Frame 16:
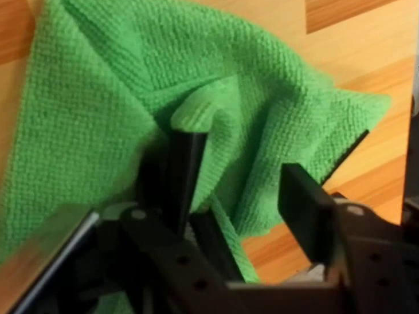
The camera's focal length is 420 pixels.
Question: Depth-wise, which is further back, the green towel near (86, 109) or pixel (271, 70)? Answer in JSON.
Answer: {"answer": "pixel (271, 70)"}

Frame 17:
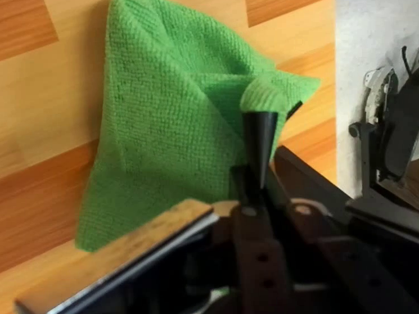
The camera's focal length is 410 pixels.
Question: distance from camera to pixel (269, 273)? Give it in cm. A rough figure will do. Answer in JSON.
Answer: {"answer_cm": 9}

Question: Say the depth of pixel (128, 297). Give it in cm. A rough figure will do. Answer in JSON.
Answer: {"answer_cm": 9}

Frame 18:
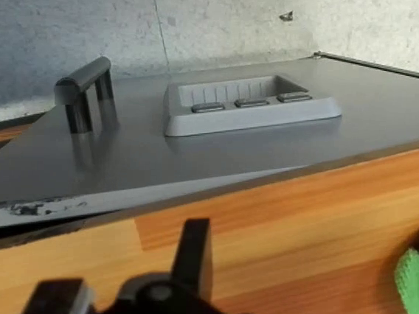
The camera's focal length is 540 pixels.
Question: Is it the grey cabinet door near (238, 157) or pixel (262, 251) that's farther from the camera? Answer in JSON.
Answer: {"answer": "grey cabinet door near (238, 157)"}

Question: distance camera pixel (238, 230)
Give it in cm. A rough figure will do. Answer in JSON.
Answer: {"answer_cm": 24}

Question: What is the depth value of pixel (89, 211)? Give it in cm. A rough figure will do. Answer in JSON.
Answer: {"answer_cm": 26}

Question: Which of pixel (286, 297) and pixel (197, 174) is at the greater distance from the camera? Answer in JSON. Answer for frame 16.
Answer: {"answer": "pixel (197, 174)"}

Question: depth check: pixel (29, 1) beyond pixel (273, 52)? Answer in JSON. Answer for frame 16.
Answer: {"answer": false}

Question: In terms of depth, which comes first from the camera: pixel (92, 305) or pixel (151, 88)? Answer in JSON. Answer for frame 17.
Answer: {"answer": "pixel (92, 305)"}

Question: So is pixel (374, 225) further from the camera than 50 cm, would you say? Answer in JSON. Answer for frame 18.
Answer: {"answer": false}

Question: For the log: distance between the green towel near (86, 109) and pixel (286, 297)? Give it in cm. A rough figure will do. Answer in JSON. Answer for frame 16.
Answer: {"answer_cm": 9}

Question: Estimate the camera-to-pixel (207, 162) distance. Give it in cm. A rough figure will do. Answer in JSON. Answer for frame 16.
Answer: {"answer_cm": 17}

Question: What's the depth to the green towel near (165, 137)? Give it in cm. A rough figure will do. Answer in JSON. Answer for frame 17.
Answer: {"answer_cm": 20}

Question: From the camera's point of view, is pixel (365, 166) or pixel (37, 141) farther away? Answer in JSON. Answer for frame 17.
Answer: {"answer": "pixel (365, 166)"}

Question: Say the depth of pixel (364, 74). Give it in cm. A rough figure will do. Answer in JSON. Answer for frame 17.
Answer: {"answer_cm": 113}

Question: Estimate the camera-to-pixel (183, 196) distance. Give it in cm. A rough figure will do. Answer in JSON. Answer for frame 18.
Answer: {"answer_cm": 25}

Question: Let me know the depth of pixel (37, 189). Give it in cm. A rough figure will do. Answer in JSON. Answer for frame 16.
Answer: {"answer_cm": 14}

